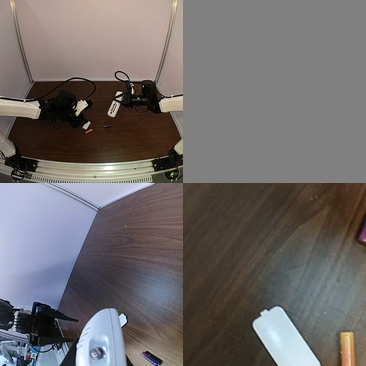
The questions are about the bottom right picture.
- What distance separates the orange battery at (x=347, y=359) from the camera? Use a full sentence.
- From where the picture was taken, the orange battery at (x=347, y=359) is about 183 millimeters away.
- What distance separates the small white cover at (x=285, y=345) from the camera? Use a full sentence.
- From where the picture was taken, the small white cover at (x=285, y=345) is about 200 millimeters away.
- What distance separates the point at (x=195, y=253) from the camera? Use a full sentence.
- From where the picture was taken, the point at (x=195, y=253) is about 240 millimeters away.
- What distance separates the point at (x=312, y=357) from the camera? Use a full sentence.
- From where the picture was taken, the point at (x=312, y=357) is about 193 millimeters away.
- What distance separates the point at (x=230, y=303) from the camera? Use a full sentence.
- From where the picture was taken, the point at (x=230, y=303) is about 221 millimeters away.
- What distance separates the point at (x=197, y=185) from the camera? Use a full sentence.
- From where the picture was taken, the point at (x=197, y=185) is about 262 millimeters away.
